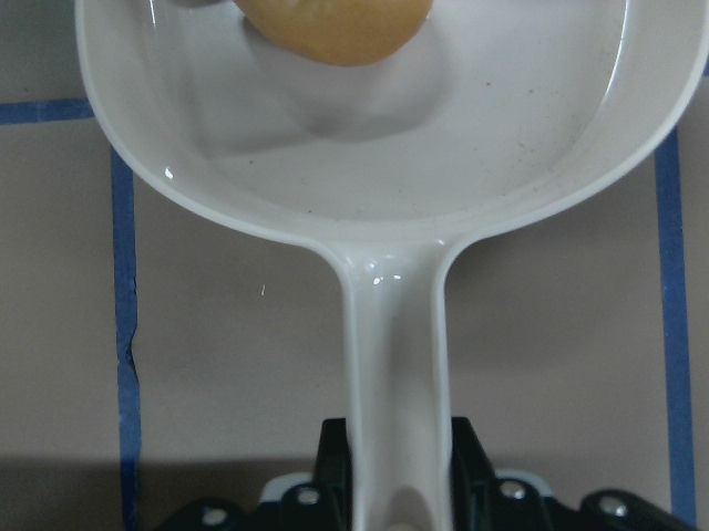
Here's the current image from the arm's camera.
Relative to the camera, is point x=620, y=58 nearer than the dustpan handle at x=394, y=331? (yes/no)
No.
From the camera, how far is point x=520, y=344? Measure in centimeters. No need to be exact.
That's 22 cm.
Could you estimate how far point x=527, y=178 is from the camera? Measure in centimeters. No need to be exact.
Point x=527, y=178 sits about 22 cm away.
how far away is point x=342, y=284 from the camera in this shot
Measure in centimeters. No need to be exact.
Point x=342, y=284 sits about 16 cm away.
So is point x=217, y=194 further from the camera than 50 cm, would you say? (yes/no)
No.
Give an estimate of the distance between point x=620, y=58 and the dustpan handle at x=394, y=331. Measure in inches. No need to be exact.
Around 6 in, point to point.
